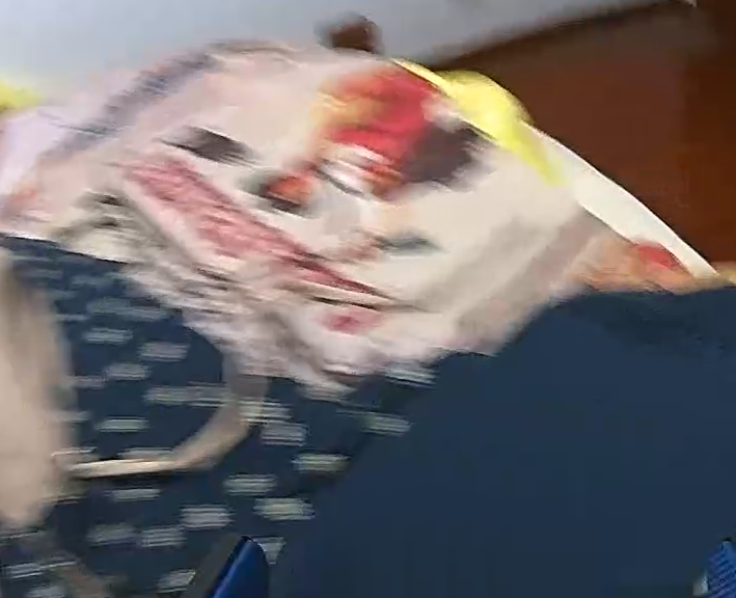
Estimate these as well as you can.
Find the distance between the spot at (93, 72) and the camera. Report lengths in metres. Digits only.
1.273

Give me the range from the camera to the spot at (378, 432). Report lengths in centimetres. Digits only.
25.2

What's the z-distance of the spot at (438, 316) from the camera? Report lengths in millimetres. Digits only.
307

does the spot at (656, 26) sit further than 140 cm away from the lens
Yes

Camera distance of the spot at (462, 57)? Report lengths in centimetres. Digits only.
172.7

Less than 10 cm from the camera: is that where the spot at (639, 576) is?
No

